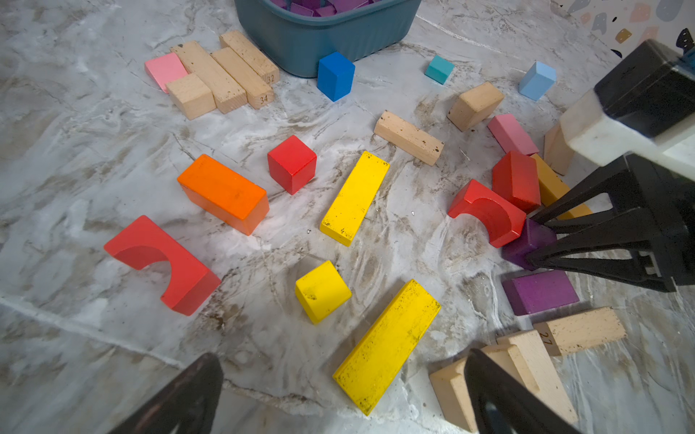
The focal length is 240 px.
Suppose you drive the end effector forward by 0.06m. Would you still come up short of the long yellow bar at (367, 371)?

No.

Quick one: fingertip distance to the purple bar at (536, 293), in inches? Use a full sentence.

The straight-line distance between the gripper tips and the purple bar at (536, 293) is 7.7in.

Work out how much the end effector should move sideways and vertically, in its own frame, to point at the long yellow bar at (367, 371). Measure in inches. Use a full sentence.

The sideways and vertical offset from the gripper's axis to the long yellow bar at (367, 371) is 0.6in right and 2.4in down.

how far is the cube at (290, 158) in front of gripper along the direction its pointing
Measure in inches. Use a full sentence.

The fingertips would draw even with the cube at (290, 158) after a forward move of 5.3in.

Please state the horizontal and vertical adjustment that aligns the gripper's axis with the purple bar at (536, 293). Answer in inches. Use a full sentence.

In the gripper frame, pointing the fingers straight at the purple bar at (536, 293) calls for a shift of 6.4in right and 2.1in down.

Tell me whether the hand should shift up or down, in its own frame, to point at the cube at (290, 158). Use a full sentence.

In gripper coordinates, pointing straight at the cube at (290, 158) requires the gripper to move up.

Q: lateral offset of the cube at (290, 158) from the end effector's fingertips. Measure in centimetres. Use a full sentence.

Seen from the wrist camera, the cube at (290, 158) is offset from the fingertips by 4.2cm left.

